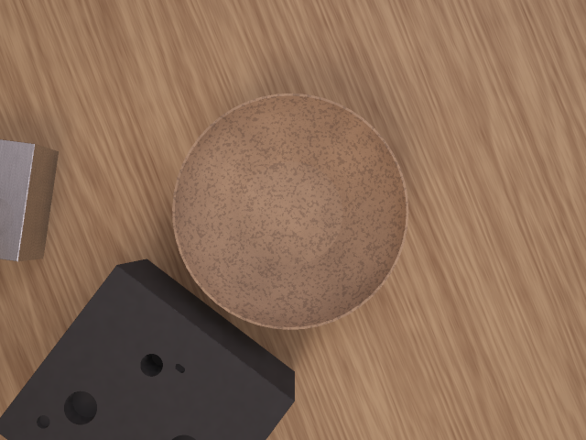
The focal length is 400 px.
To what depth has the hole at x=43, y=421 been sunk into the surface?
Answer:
approximately 3 mm
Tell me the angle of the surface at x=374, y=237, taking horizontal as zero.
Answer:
approximately 46 deg
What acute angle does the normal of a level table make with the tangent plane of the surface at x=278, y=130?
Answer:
approximately 46 deg
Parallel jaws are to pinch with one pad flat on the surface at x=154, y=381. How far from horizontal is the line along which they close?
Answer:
approximately 89 deg
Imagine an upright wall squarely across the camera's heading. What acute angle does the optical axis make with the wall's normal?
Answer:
approximately 89 deg
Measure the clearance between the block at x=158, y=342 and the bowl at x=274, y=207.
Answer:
approximately 19 mm
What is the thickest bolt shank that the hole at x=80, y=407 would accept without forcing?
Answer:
approximately 24 mm
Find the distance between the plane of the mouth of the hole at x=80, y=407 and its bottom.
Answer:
approximately 11 mm
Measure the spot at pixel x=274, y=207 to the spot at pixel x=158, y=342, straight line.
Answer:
approximately 140 mm
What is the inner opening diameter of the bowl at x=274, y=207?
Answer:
approximately 173 mm
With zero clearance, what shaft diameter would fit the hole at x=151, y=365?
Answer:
approximately 16 mm
